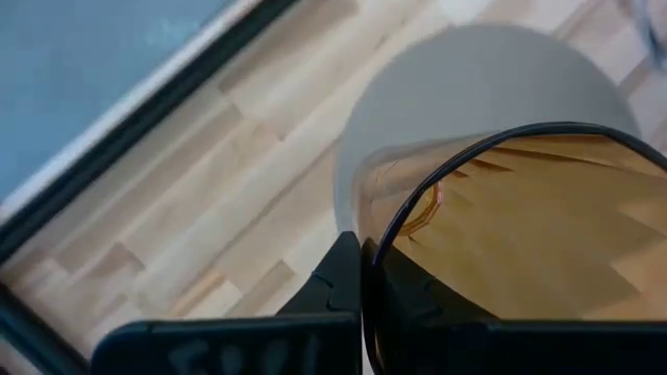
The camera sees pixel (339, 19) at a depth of 37 cm.
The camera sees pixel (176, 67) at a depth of 34 cm.
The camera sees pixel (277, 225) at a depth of 36 cm.
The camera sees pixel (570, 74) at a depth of 39 cm.
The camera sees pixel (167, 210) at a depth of 34 cm.
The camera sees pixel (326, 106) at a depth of 36 cm.
